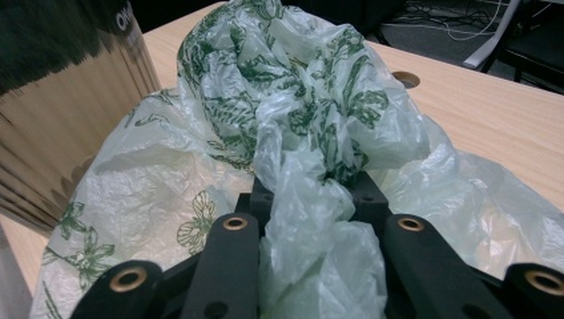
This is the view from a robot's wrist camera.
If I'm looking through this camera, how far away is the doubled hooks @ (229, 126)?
No doubled hooks in view, so I can't say.
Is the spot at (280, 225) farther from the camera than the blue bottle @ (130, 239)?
I can't see the blue bottle here.
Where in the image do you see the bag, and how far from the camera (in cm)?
(293, 113), 10.2 centimeters
